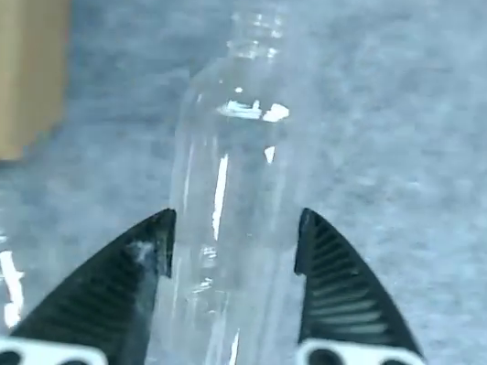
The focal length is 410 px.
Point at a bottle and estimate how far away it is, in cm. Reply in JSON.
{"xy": [235, 179], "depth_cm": 14.4}
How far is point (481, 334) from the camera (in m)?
0.168
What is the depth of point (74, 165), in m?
0.148
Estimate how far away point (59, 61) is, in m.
0.128
